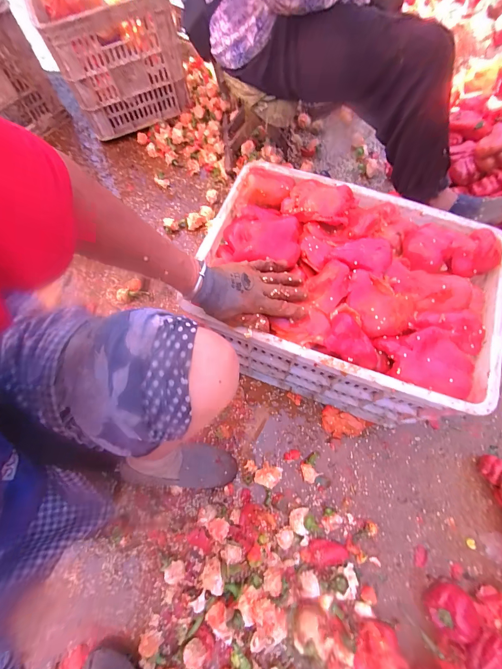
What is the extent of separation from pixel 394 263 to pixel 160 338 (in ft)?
1.399

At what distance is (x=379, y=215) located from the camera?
1.787ft

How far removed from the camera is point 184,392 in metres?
0.288

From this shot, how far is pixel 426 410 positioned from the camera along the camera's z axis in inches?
20.13

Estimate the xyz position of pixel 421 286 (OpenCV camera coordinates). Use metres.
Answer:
(0.284, -0.078, 0.498)

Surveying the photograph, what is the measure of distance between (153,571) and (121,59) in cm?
134.4

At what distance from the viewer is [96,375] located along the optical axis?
29.4 centimetres

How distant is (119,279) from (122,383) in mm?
657

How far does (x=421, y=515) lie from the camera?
62.3 centimetres

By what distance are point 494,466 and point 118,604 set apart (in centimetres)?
82.8

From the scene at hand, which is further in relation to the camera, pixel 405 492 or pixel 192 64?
pixel 192 64

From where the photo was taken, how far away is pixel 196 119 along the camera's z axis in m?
1.075

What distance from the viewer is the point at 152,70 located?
977 millimetres

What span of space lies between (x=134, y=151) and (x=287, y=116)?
0.584 metres

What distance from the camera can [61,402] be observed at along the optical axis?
305 millimetres

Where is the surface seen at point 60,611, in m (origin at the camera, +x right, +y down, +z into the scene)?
(-0.375, 0.548, 0.572)

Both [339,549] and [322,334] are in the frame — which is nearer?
[322,334]

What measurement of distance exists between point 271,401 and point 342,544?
1.083ft

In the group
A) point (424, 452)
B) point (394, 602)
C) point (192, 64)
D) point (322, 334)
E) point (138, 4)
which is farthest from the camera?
point (192, 64)

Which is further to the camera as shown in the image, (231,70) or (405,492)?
(231,70)

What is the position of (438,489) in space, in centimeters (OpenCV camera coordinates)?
(41.8, 34.7, 64.6)

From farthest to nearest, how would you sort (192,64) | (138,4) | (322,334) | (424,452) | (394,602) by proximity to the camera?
1. (192,64)
2. (138,4)
3. (424,452)
4. (394,602)
5. (322,334)

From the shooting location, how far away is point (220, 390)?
300 mm
